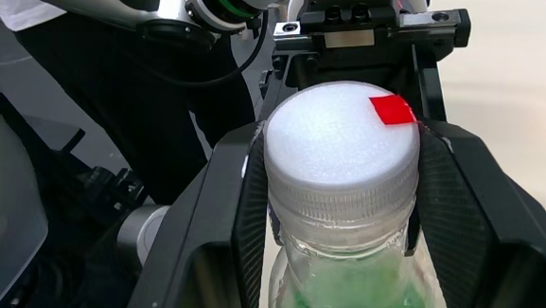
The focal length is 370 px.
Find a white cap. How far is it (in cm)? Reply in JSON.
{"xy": [342, 168], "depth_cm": 7.8}
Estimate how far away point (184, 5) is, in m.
0.291
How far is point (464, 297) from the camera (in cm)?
6.6
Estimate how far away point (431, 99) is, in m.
0.121
